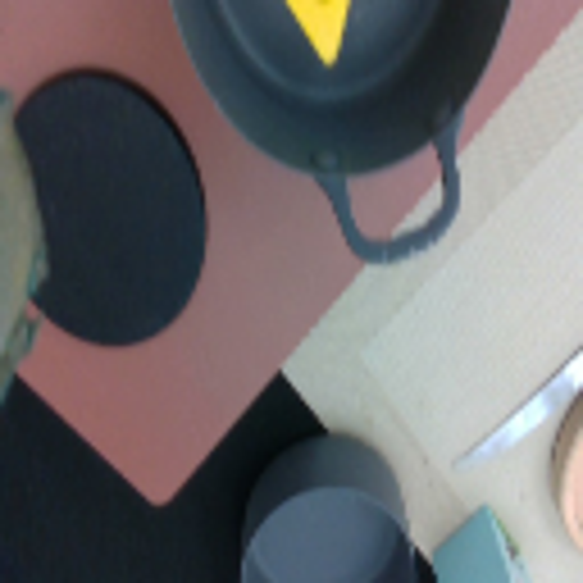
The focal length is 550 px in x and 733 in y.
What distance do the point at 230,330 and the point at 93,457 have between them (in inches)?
5.01

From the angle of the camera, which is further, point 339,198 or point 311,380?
point 311,380

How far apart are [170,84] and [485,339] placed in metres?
0.218

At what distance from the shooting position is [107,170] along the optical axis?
0.272 meters

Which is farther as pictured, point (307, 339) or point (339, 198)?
point (307, 339)

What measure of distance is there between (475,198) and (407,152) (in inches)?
4.00

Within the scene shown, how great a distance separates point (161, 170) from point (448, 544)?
0.275m

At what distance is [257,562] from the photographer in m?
0.391

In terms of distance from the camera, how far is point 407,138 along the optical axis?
0.776ft

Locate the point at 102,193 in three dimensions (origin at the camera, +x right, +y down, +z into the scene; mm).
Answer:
(-93, -38, 275)

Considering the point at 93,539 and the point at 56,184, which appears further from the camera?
the point at 93,539

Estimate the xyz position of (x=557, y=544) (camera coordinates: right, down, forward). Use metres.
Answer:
(0.194, 0.135, 0.407)

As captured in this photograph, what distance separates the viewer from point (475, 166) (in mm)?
311

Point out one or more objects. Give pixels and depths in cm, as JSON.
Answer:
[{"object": "grey long-handled saucepan", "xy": [330, 521], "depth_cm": 38.8}, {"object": "grey two-handled pot", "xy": [343, 93], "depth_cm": 26.8}, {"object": "small white carton", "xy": [485, 553], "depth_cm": 37.2}, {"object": "yellow cheese wedge", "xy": [321, 25], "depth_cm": 25.9}]

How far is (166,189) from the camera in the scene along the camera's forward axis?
10.89 inches

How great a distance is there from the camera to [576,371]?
35.4 cm

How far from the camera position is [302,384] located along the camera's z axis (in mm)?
350

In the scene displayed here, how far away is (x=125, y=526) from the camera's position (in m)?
0.380
